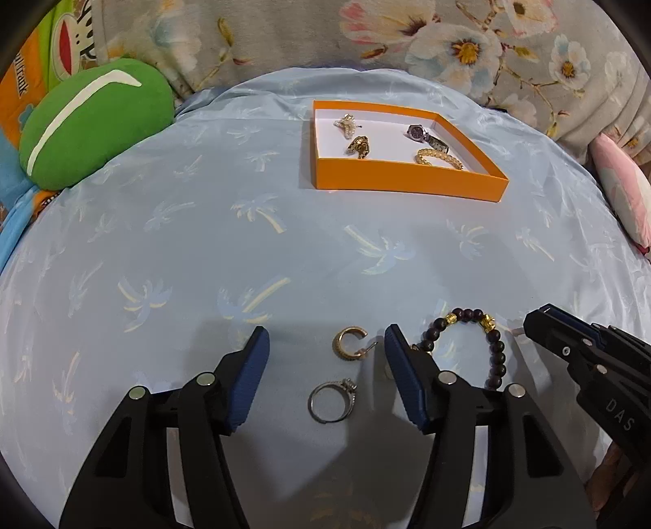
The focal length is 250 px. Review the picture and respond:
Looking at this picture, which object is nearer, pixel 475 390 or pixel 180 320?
pixel 475 390

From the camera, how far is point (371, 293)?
0.486ft

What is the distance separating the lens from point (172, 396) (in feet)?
0.224

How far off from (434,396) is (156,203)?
0.263 m

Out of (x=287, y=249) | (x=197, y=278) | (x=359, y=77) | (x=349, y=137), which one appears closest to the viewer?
(x=197, y=278)

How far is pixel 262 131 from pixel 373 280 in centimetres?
26.7

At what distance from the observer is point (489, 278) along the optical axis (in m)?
0.160

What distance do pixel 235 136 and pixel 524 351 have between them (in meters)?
0.382

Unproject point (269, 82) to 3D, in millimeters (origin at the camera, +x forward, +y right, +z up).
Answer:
(365, -105, 335)

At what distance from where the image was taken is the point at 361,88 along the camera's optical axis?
1.177 feet

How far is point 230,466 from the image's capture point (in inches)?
3.18

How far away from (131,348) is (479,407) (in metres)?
0.175

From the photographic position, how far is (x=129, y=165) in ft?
0.837

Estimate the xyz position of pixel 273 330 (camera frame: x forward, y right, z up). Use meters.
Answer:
(0.129, -0.028, -0.036)

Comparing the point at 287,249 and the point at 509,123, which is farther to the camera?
the point at 509,123

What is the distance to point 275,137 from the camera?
0.289 metres

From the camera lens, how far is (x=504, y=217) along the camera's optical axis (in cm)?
21.2

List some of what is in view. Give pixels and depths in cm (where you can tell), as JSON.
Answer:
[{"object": "silver ring", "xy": [332, 400]}, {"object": "black bead bracelet", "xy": [476, 346]}, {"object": "watch", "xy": [425, 134], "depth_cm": 29.9}, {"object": "gold chain bracelet", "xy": [439, 155]}, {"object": "dark gold clip", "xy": [358, 147], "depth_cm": 25.8}, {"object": "gold hoop earring", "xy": [349, 343]}]
